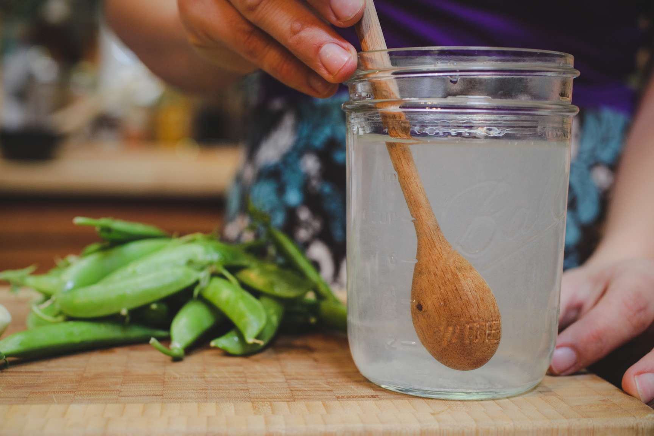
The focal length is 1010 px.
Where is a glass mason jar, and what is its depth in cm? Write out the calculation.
Location: (471, 206)
Opposite edges: (445, 397), (471, 47)
Size in the image = √((471 - 445)² + (397 - 47)²) = 351 px
Physical size ≈ 12.6 cm
Distance = focal length × physical size / size in the image = 1010 × 12.6 / 351 = 36.3 cm
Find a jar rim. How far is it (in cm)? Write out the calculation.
Location: (463, 106)
Opposite edges: (341, 105), (576, 108)
Size in the image = √((576 - 341)² + (108 - 105)²) = 235 px
Physical size ≈ 8.4 cm
Distance = focal length × physical size / size in the image = 1010 × 8.4 / 235 = 36.1 cm
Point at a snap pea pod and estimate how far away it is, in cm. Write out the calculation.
Location: (185, 259)
Opposite edges: (104, 280), (253, 257)
Size in the image = √((253 - 104)² + (280 - 257)²) = 151 px
Physical size ≈ 6.8 cm
Distance = focal length × physical size / size in the image = 1010 × 6.8 / 151 = 45.5 cm
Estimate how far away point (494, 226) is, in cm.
35.6
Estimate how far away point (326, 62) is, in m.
0.368
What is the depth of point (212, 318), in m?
0.438
